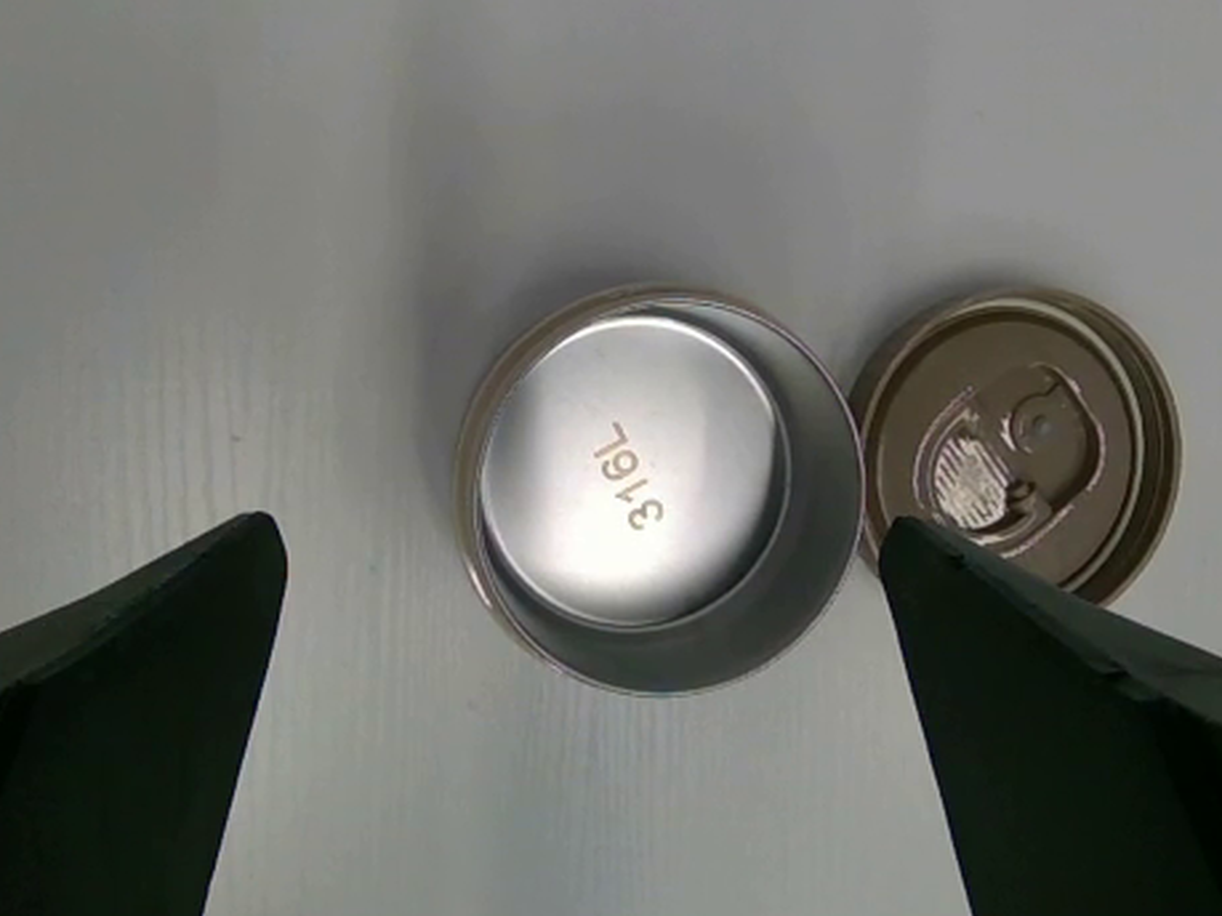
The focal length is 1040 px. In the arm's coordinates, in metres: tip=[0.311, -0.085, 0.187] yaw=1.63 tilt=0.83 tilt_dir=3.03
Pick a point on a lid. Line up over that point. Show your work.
Lid: at (1015, 414)
Where the gripper would land: (492, 445)
Error right in the picture ≈ 0.173 m
Error up in the picture ≈ 0.010 m
Picture right, in the arm's axes = (cos(yaw), sin(yaw)) = (cos(1.63), sin(1.63)) = (-0.059, 0.998)
Picture up, in the arm's axes = (-sin(yaw), cos(yaw)) = (-0.998, -0.059)
Move = error right × picture right + error up × picture up = 0.173 × (-0.059, 0.998) + 0.010 × (-0.998, -0.059) = (-0.020, 0.172) m
Goal = tip + move = (0.311, -0.085) + (-0.020, 0.172) = (0.291, 0.087) m
Distance to move = √((-0.020)² + 0.172²) = 0.173 m
Lined up before the move (within 0.02 m)? 0.173 ≥ 0.02, so no
